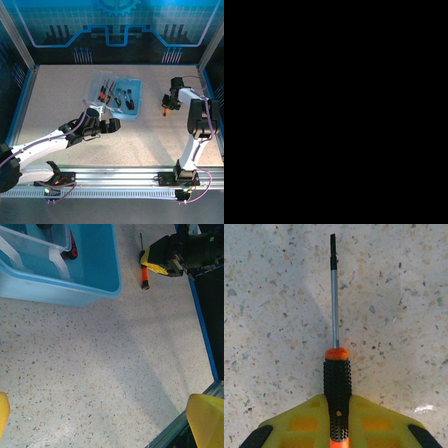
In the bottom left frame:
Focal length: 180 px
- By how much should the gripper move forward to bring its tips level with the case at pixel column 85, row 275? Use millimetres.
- 230 mm
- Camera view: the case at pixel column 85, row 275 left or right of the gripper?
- Left
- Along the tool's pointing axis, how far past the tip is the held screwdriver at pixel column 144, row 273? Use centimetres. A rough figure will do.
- 35 cm
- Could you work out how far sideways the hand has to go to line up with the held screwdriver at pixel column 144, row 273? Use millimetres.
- 101 mm to the right
